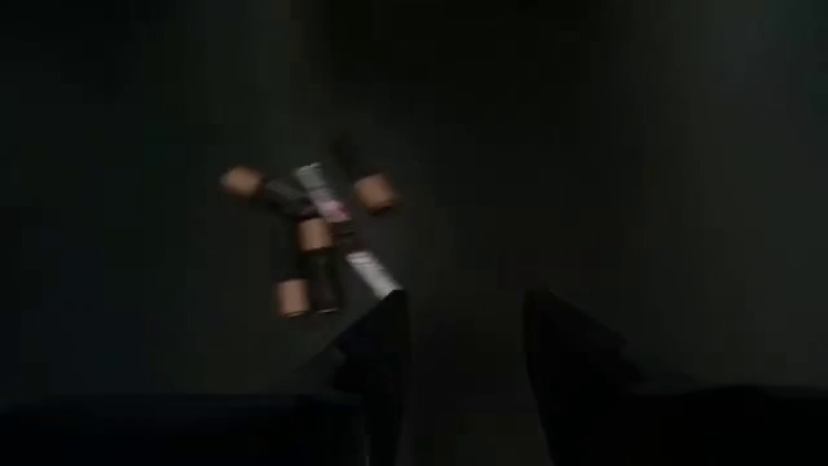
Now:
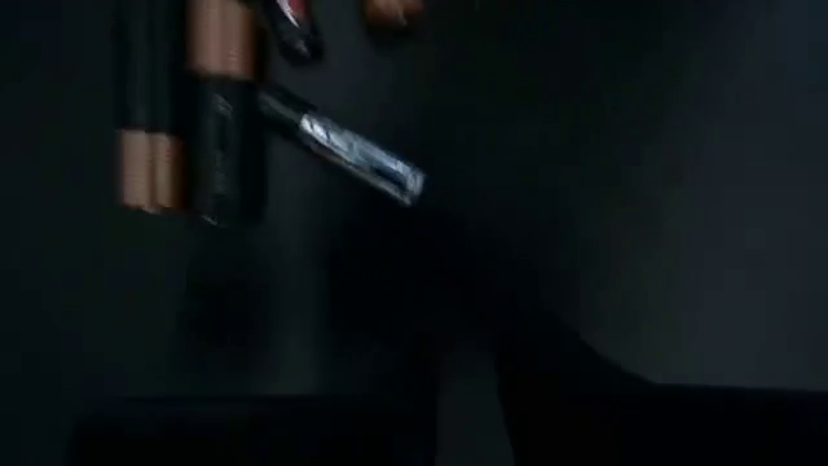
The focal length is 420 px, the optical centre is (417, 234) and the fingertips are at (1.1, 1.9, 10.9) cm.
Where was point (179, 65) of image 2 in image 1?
[297, 251]
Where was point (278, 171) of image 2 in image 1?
[348, 283]
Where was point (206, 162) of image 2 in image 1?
[318, 285]
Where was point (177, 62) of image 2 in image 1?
[297, 249]
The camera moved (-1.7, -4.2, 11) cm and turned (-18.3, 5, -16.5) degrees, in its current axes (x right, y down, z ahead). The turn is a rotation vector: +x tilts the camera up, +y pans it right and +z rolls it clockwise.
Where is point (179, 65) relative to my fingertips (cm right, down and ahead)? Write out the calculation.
Match in image 1: (297, 251)
Lens distortion: small
Without the rotation = (297, 251) rotated by (18.3, -5, 16.5) degrees = (269, 70)
Parallax in x = 269 - 179 = 90 px
Pixels from centre = 269 - 417 = -148 px
Depth = (focal length × move right - pixels from centre × move ahead) / parallax = (420 × (-1.7) - (-148) × 11) / 90 = (-714 - (-1628)) / 90 = 914 / 90 = 10.2 cm
Right of the camera ≈ -5.9 cm
Down from the camera ≈ -4.2 cm
From the fingertips = (right, down, depth) - fingertips = (-5.9, -4.2, 10.2) - (1.1, 1.9, 10.9) = (-7.0, -6.1, -0.7) cm
If I closed now, would that point be between the fingertips? no
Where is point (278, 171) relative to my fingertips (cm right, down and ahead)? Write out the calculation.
Match in image 1: (348, 283)
Lens distortion: small
Without the rotation = (348, 283) rotated by (18.3, -5, 16.5) degrees = (316, 121)
Parallax in y = 121 - 171 = -50 px
Pixels from centre = 121 - 234 = -113 px
Depth = (focal length × move down - pixels from centre × move ahead) / parallax = (420 × (-4.2) - (-113) × 11) / (-50) = (-1764 - (-1243)) / (-50) = -521 / (-50) = 10.4 cm
Right of the camera = (x - centre x) × depth / focal length = (278 - 417) × 10.4 / 420 = -3.4 cm
Down from the camera = (y - centre y) × depth / focal length = (171 - 234) × 10.4 / 420 = -1.6 cm
From the fingertips = (right, down, depth) - fingertips = (-3.4, -1.6, 10.4) - (1.1, 1.9, 10.9) = (-4.5, -3.5, -0.5) cm
If I closed now, would that point be between the fingertips? no
